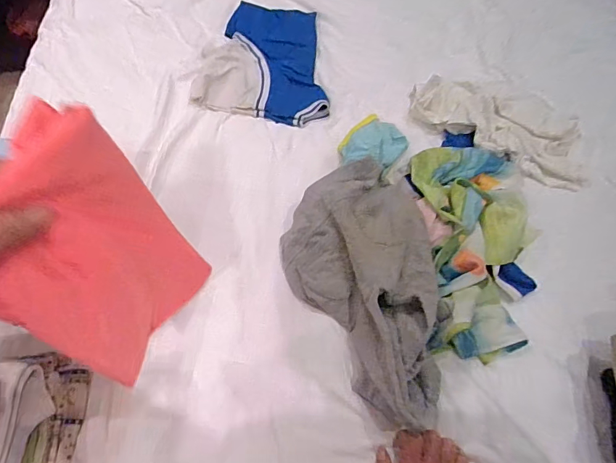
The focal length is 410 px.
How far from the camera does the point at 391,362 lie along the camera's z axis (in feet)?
1.683

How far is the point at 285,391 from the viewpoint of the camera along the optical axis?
0.563m

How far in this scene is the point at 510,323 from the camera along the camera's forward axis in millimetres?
601

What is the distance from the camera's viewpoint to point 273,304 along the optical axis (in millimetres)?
627

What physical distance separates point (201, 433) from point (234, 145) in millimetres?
497

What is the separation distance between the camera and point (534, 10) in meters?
0.923

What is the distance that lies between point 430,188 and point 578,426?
14.58 inches

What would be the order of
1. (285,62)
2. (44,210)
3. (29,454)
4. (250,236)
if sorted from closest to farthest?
1. (44,210)
2. (29,454)
3. (250,236)
4. (285,62)

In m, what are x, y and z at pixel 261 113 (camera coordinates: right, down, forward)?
(-0.095, -0.237, 0.827)

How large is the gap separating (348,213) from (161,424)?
380mm

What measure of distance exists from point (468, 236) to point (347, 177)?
0.667ft

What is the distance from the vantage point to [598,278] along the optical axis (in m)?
0.746

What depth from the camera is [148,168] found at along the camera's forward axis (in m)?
0.748

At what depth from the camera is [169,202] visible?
0.709 metres

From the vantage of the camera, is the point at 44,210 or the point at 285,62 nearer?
the point at 44,210

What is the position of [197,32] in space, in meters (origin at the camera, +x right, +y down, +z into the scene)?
(-0.252, -0.453, 0.932)

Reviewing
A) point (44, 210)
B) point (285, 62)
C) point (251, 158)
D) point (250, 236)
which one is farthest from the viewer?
point (285, 62)

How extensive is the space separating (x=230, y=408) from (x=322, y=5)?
939 mm

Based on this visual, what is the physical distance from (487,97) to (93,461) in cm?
83.9

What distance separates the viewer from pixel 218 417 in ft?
1.790

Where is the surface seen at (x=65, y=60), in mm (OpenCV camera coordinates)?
(-556, -392, 925)

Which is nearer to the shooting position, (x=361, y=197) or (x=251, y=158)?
(x=361, y=197)

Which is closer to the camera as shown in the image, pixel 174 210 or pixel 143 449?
pixel 143 449
